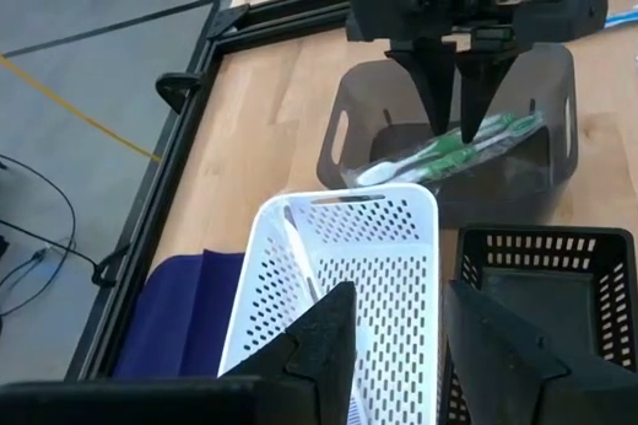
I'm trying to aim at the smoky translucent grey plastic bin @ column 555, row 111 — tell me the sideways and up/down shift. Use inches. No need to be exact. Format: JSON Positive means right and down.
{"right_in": 6, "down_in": -1}

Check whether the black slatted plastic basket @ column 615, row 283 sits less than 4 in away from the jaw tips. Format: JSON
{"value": false}

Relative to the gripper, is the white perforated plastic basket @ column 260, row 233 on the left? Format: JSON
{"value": true}

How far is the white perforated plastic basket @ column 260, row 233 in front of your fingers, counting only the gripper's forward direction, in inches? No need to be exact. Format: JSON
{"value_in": 8}

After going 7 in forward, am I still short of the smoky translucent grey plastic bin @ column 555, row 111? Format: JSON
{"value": true}

